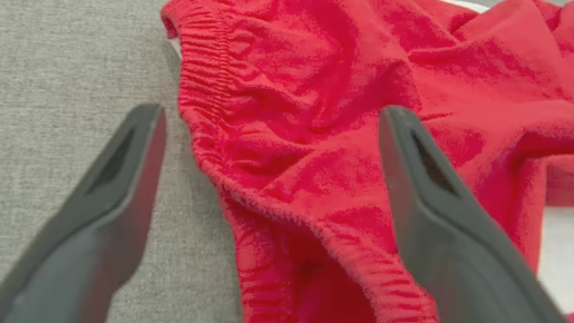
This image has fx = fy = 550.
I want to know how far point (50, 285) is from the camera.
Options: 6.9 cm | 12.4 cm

6.9 cm

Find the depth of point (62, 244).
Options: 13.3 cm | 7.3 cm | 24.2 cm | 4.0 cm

7.3 cm

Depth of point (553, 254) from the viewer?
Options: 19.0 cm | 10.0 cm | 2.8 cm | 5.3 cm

19.0 cm

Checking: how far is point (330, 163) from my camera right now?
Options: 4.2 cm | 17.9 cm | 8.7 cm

17.9 cm

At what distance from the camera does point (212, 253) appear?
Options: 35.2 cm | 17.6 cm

17.6 cm

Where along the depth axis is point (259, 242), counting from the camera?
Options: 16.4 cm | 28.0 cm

16.4 cm

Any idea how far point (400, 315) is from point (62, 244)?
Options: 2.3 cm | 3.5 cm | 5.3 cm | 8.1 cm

8.1 cm

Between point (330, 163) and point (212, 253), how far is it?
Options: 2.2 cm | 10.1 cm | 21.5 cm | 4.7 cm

4.7 cm

